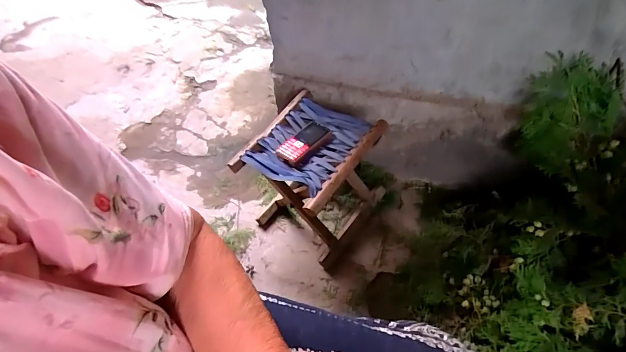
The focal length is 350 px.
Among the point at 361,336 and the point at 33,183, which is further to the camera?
the point at 361,336

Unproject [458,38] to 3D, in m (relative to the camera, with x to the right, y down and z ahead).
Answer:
(0.266, -0.252, 0.639)

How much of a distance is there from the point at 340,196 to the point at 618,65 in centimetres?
60.7

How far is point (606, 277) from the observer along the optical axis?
58.1 cm

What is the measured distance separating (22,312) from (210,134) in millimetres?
960

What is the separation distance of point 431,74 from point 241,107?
670 mm

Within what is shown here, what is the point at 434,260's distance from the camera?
79.3 centimetres

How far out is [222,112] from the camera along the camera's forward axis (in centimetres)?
115.4

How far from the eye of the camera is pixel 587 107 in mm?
639

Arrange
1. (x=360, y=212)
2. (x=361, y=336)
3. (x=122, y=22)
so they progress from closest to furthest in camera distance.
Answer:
1. (x=361, y=336)
2. (x=360, y=212)
3. (x=122, y=22)

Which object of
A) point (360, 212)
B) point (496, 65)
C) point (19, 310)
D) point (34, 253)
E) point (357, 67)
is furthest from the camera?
point (360, 212)

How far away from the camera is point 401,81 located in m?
0.761

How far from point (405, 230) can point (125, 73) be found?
3.875 ft

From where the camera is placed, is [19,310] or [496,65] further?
[496,65]

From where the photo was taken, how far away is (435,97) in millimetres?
756

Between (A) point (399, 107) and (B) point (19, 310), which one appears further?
(A) point (399, 107)

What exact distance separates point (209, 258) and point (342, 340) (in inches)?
5.26

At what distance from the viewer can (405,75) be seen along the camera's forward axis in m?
0.749

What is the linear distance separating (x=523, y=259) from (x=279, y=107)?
62.9 centimetres

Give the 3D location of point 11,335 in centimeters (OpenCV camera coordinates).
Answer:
(-14.6, 7.8, 16.9)

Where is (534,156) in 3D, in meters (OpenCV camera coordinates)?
(0.432, -0.037, 0.678)

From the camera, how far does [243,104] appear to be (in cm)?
118.8

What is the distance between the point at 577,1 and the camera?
558mm
